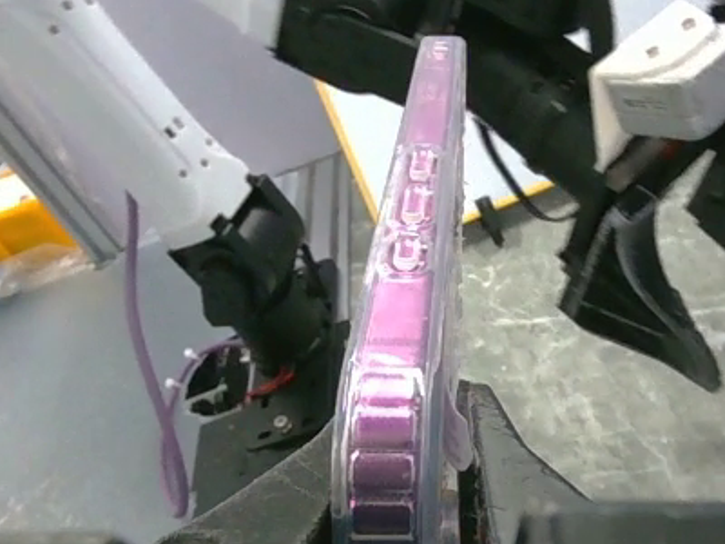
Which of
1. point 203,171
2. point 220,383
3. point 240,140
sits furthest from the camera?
point 240,140

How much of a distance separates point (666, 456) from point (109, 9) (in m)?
0.647

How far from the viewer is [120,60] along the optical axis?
499 millimetres

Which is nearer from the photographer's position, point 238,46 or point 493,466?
point 493,466

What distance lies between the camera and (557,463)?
0.473 meters

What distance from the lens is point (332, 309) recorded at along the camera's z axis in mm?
675

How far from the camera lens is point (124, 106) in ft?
1.645

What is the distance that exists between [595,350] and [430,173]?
0.433 metres

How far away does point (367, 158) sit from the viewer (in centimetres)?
67.1

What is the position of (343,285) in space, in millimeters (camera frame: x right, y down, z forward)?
(-14, 12, 705)

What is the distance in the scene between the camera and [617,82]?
0.283 metres

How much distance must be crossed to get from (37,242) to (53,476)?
1.230 ft

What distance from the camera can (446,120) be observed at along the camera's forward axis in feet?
0.469

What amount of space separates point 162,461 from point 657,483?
378mm

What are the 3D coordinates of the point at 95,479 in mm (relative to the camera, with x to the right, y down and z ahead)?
(-208, 164, 646)

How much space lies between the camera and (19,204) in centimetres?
94.9

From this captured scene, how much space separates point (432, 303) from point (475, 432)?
0.070ft

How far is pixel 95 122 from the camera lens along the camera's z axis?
503 mm

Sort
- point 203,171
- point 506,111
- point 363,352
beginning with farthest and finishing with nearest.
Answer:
1. point 203,171
2. point 506,111
3. point 363,352

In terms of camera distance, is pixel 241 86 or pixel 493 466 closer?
pixel 493 466

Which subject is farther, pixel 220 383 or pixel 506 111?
pixel 220 383

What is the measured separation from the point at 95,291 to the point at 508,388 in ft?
1.701

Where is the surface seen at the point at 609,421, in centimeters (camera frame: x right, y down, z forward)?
(15.6, 9.4, 47.7)
